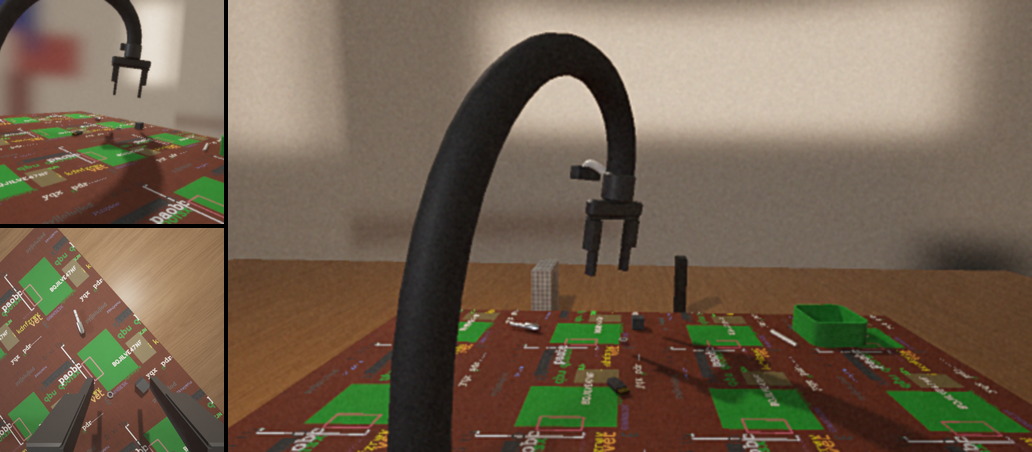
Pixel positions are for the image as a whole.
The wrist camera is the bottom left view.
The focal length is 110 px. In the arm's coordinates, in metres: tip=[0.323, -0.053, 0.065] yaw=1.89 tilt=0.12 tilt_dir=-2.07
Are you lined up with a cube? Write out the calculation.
Cube: at (142, 384)
Spot straight below the gripper: (122, 366)
Error right in the picture ≈ 0.040 m
Error up in the picture ≈ -0.032 m
Picture right, in the arm's axes = (cos(yaw), sin(yaw)) = (cos(1.89), sin(1.89)) = (-0.314, 0.949)
Picture up, in the arm's axes = (-sin(yaw), cos(yaw)) = (-0.949, -0.314)
Move = error right × picture right + error up × picture up = 0.040 × (-0.314, 0.949) + (-0.032) × (-0.949, -0.314) = (0.018, 0.048) m
New position = tip + move = (0.323, -0.053) + (0.018, 0.048) = (0.341, -0.005) m
Length of the move = √(0.018² + 0.048²) = 0.051 m
Lined up (within 0.02 m)? 0.051 ≥ 0.02, so no
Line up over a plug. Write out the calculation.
Plug: at (79, 323)
Spot straight below the gripper: (122, 366)
Error right in the picture ≈ -0.091 m
Error up in the picture ≈ 0.094 m
Picture right, in the arm's axes = (cos(yaw), sin(yaw)) = (cos(1.89), sin(1.89)) = (-0.314, 0.949)
Picture up, in the arm's axes = (-sin(yaw), cos(yaw)) = (-0.949, -0.314)
Move = error right × picture right + error up × picture up = -0.091 × (-0.314, 0.949) + 0.094 × (-0.949, -0.314) = (-0.061, -0.116) m
New position = tip + move = (0.323, -0.053) + (-0.061, -0.116) = (0.262, -0.169) m
Length of the move = √((-0.061)² + (-0.116)²) = 0.131 m
Lined up before the move (within 0.02 m)? 0.131 ≥ 0.02, so no
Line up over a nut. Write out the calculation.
Nut: at (109, 395)
Spot straight below the gripper: (122, 366)
Error right in the picture ≈ -0.028 m
Error up in the picture ≈ -0.065 m
Picture right, in the arm's axes = (cos(yaw), sin(yaw)) = (cos(1.89), sin(1.89)) = (-0.314, 0.949)
Picture up, in the arm's axes = (-sin(yaw), cos(yaw)) = (-0.949, -0.314)
Move = error right × picture right + error up × picture up = -0.028 × (-0.314, 0.949) + (-0.065) × (-0.949, -0.314) = (0.070, -0.006) m
New position = tip + move = (0.323, -0.053) + (0.070, -0.006) = (0.393, -0.059) m
Length of the move = √(0.070² + (-0.006)²) = 0.070 m
Lined up before the move (within 0.02 m)? 0.070 ≥ 0.02, so no
